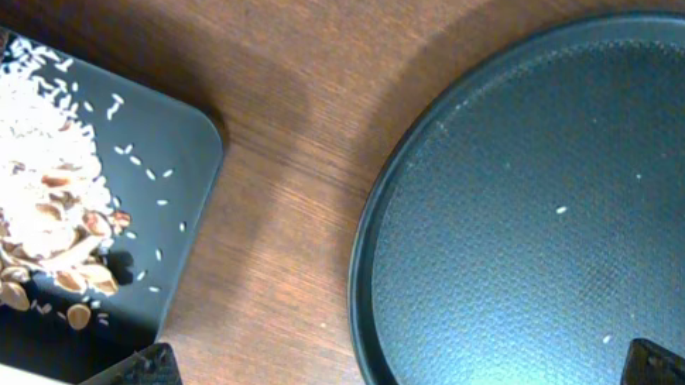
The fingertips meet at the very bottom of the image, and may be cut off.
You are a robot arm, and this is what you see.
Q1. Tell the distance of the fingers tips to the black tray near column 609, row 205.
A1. 26.9 cm.

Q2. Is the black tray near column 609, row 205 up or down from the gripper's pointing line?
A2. Down.

